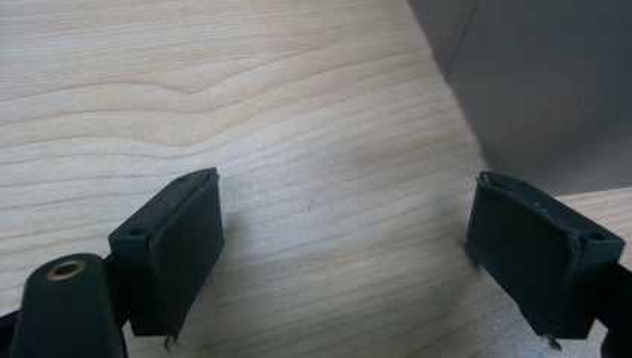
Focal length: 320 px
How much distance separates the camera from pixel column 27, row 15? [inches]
6.9 inches
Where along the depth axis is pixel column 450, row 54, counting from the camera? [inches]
6.4 inches
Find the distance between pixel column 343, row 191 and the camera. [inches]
5.7 inches
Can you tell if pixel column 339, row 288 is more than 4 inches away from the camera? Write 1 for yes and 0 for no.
1
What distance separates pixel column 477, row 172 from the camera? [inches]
6.0 inches
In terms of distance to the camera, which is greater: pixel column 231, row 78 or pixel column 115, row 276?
pixel column 231, row 78
